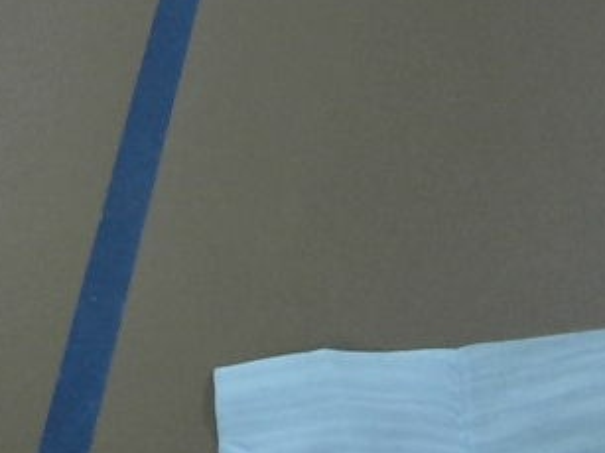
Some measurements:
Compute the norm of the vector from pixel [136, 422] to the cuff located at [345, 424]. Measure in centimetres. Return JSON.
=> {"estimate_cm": 4.1}
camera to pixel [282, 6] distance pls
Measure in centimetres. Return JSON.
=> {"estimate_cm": 22.6}
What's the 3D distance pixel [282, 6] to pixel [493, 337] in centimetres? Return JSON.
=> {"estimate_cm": 9.5}
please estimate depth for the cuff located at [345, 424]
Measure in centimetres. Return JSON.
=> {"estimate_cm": 17.8}
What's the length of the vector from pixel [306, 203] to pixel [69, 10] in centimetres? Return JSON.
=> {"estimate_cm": 7.8}
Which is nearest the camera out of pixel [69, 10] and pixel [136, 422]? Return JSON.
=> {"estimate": "pixel [136, 422]"}
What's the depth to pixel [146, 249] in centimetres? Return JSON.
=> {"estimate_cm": 19.5}
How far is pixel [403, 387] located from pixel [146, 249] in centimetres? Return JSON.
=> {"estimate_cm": 6.0}
